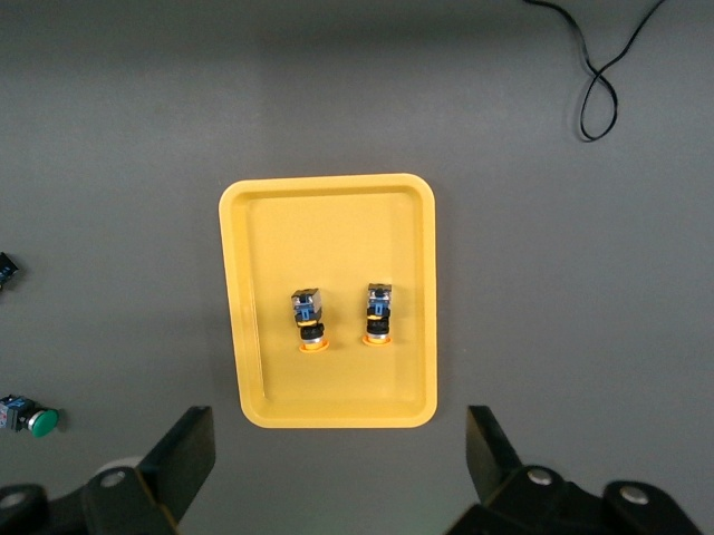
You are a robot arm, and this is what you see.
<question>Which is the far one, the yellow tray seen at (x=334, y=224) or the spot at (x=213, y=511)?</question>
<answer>spot at (x=213, y=511)</answer>
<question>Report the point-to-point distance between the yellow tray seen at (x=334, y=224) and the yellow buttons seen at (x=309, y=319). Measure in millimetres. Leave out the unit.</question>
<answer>125</answer>
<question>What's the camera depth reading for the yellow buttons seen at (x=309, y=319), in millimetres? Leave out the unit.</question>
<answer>539</answer>
